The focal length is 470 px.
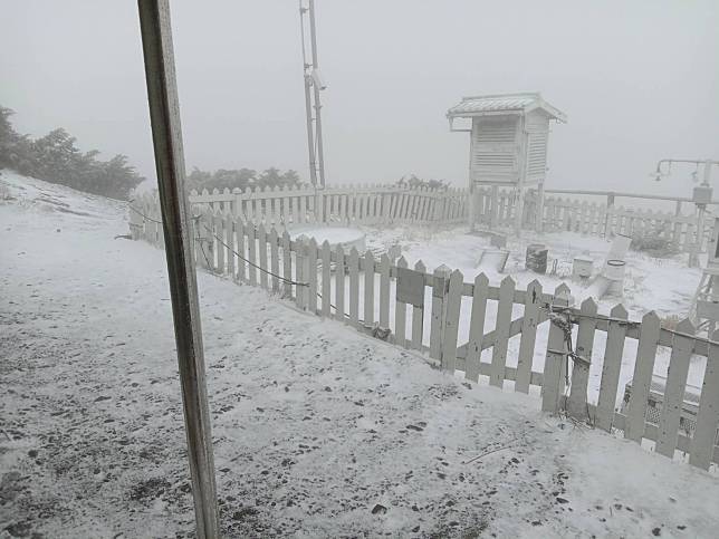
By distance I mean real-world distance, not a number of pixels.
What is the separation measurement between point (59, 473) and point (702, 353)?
3.74 m

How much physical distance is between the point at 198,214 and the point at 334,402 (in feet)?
14.2

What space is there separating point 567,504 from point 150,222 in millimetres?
7864

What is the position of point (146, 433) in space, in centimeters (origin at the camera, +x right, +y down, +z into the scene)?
(-134, 103, 297)

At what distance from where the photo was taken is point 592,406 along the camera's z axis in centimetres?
330

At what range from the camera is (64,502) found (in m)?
2.34

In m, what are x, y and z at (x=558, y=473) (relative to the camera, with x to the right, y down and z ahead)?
(1.17, 1.20, 2.76)

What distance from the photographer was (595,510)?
2457 mm

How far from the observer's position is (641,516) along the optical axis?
2.43m

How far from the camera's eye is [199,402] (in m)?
1.53

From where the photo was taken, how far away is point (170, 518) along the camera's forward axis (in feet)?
7.46

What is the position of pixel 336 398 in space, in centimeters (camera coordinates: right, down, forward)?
(-17, 96, 350)

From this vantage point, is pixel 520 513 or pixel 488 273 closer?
pixel 520 513

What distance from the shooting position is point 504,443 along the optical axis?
305 centimetres

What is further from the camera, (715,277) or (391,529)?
(715,277)

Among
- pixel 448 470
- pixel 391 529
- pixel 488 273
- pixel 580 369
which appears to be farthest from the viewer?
pixel 488 273

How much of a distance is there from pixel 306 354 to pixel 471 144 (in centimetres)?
1068

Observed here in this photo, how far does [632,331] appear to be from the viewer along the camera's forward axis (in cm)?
306

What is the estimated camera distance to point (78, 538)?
2.10 m

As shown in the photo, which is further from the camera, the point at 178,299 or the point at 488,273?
the point at 488,273

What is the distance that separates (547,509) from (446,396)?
1.25 meters

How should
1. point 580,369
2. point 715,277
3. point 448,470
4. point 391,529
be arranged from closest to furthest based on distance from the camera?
point 391,529
point 448,470
point 580,369
point 715,277

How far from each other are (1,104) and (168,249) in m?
13.4
